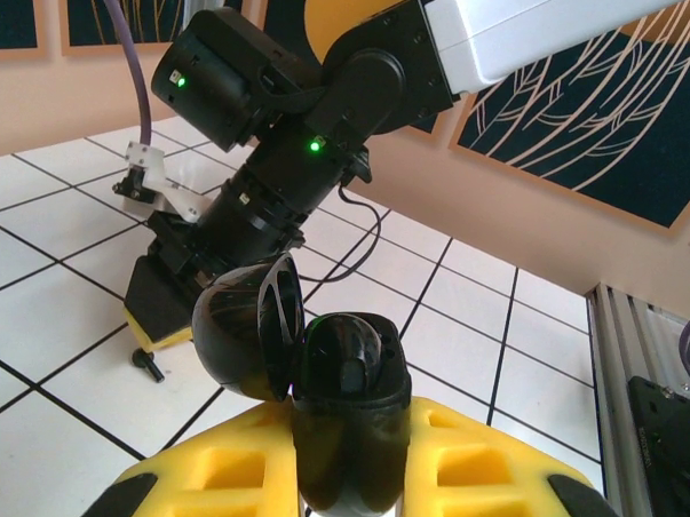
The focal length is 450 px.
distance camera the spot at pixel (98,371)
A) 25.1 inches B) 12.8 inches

B)

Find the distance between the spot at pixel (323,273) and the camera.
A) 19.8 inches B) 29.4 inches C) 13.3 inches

A)

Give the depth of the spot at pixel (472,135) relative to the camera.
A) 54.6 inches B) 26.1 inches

B)

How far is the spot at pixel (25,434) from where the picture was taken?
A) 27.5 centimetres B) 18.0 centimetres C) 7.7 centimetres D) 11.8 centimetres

A)

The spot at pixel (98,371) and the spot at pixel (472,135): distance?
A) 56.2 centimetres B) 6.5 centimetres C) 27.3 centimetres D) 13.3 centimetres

A)

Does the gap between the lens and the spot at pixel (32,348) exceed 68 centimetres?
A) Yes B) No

B)

